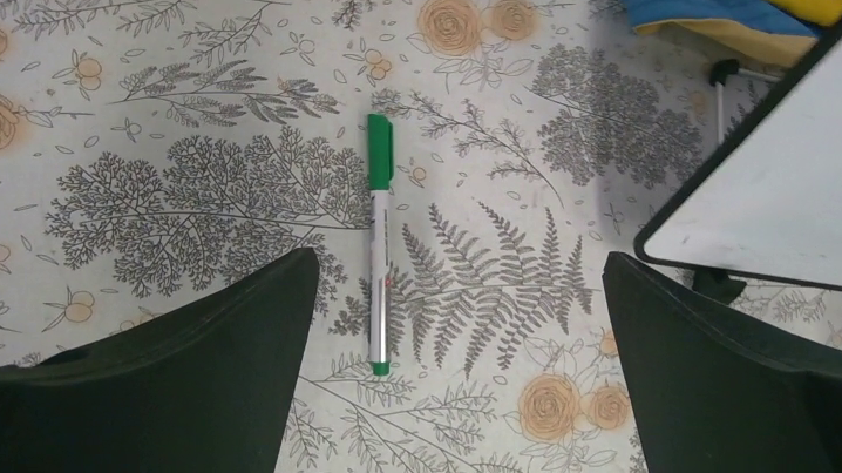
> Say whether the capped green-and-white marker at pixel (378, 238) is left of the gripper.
yes
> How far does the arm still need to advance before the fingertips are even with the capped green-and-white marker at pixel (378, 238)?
76 millimeters
